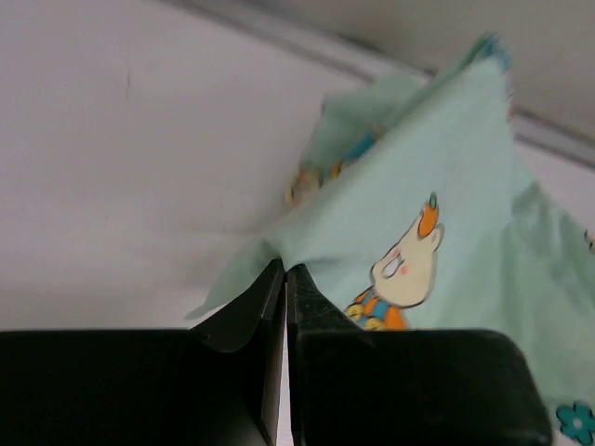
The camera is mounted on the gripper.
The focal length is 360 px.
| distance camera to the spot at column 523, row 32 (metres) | 0.262 |
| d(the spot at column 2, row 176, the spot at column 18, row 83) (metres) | 0.061 |
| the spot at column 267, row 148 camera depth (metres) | 0.272 |
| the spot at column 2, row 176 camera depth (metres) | 0.223 |
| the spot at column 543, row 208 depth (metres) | 0.340 |
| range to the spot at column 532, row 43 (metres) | 0.271 |
